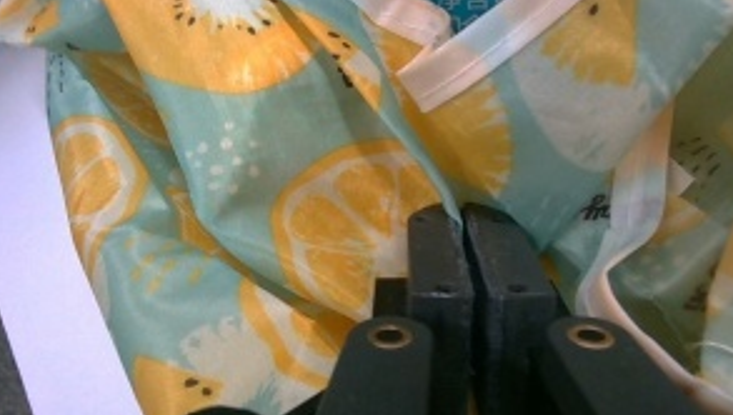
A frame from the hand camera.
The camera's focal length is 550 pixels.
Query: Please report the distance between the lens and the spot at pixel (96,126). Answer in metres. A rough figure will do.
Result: approximately 0.14 metres
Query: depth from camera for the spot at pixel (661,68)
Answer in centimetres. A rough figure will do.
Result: approximately 11 centimetres
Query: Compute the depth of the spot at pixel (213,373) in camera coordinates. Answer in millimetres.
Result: approximately 99 millimetres
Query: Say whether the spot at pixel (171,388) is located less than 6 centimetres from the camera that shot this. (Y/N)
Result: N
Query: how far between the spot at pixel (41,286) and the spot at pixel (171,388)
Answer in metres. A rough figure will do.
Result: approximately 0.07 metres
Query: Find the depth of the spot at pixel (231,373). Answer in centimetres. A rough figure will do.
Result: approximately 10 centimetres
